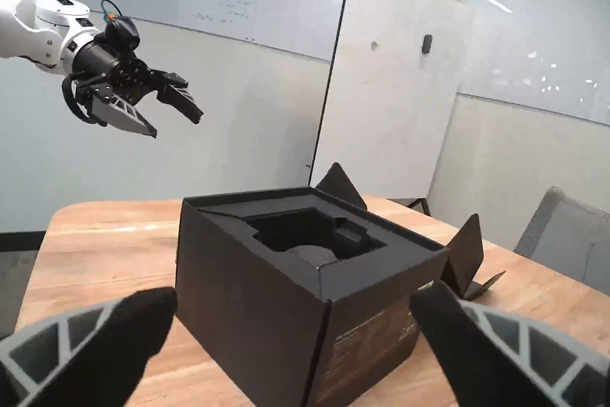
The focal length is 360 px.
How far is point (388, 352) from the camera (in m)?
0.37
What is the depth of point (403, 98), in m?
2.45
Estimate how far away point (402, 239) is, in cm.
43.1
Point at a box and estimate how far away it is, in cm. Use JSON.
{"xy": [295, 285], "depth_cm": 27.7}
